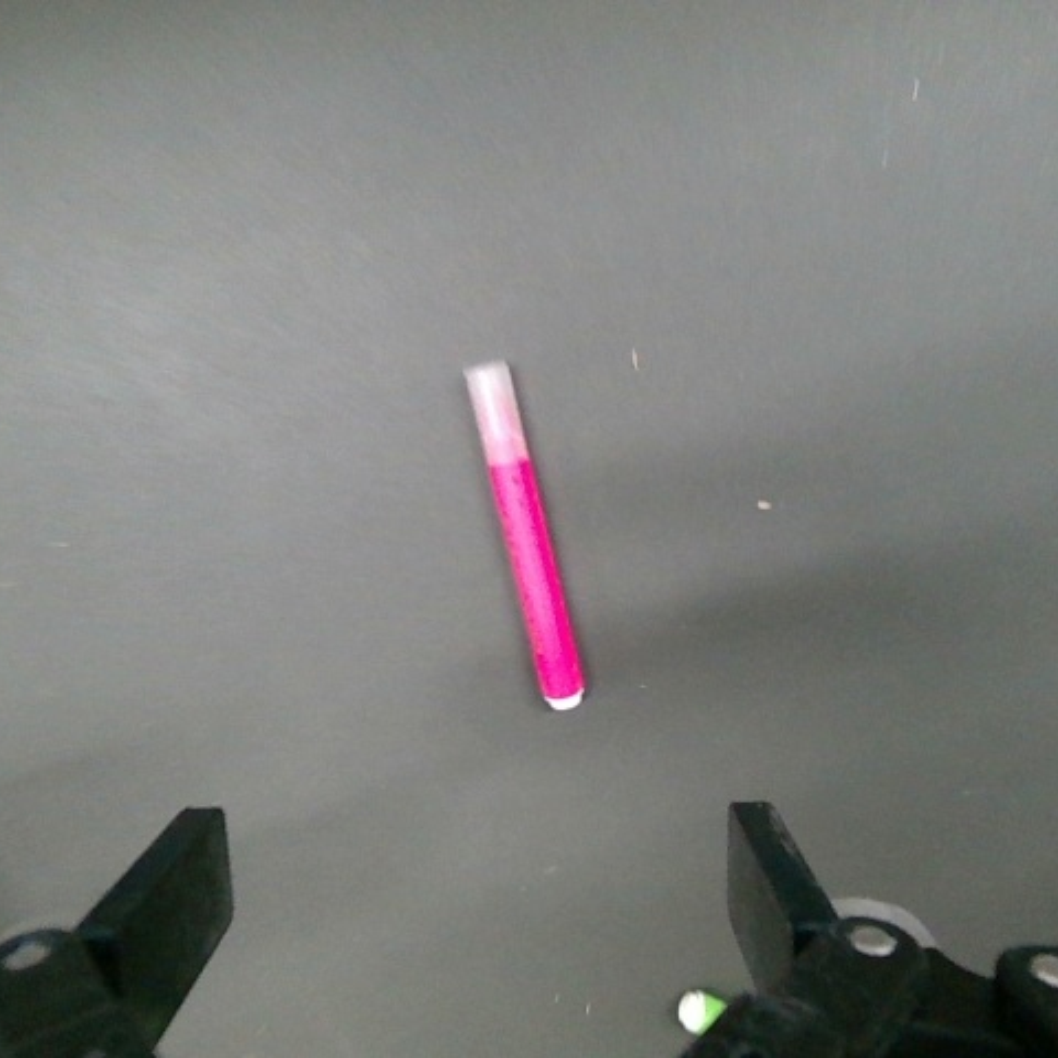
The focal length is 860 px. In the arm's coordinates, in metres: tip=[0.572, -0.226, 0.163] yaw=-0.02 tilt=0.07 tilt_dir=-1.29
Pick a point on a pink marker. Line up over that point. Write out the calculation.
Pink marker: at (492, 391)
Going straight down, the gripper lands at: (500, 632)
Error right in the picture ≈ 0.000 m
Error up in the picture ≈ 0.092 m
Picture right, in the arm's axes = (cos(yaw), sin(yaw)) = (cos(-0.02), sin(-0.02)) = (1.000, -0.020)
Picture up, in the arm's axes = (-sin(yaw), cos(yaw)) = (0.020, 1.000)
Move = error right × picture right + error up × picture up = 0.000 × (1.000, -0.020) + 0.092 × (0.020, 1.000) = (0.002, 0.092) m
Goal = tip + move = (0.572, -0.226) + (0.002, 0.092) = (0.574, -0.134) m
Length of the move = √(0.002² + 0.092²) = 0.092 m
Already lined up (within 0.02 m)? 0.092 ≥ 0.02, so no
